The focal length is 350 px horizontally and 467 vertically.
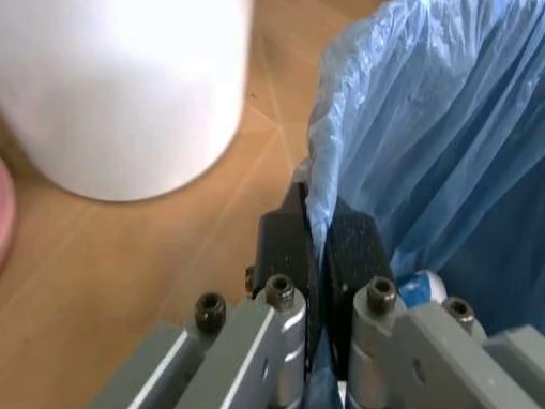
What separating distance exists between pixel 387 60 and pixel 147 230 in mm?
402

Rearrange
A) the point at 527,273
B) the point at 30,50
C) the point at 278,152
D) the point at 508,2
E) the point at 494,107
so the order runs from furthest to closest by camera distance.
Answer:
the point at 278,152
the point at 30,50
the point at 527,273
the point at 494,107
the point at 508,2

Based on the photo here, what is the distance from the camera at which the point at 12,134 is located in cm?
49.8

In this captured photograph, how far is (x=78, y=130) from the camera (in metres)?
0.384

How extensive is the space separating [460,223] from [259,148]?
0.376 meters

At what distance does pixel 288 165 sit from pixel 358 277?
0.463 metres

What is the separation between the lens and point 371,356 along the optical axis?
79 millimetres

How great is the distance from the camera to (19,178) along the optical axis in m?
0.472

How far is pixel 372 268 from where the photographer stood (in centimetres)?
8.6

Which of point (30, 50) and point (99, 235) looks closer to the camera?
point (30, 50)

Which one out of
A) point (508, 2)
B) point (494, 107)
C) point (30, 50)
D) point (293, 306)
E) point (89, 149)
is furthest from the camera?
point (89, 149)

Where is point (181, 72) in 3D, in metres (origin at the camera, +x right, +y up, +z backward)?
(-0.097, 0.107, -0.373)

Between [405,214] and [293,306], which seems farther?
[405,214]

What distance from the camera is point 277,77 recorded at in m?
0.623

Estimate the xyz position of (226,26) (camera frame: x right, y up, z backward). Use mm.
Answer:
(-51, 150, -387)

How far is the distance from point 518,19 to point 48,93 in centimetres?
39.7

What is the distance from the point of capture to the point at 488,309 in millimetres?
218

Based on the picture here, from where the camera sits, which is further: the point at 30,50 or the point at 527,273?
the point at 30,50

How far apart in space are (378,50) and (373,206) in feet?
0.282

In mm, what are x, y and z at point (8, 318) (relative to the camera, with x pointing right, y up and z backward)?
(-302, -98, -400)

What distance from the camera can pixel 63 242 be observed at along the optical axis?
44.4 cm

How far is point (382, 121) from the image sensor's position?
154 millimetres

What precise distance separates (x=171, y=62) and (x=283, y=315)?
1.068 ft
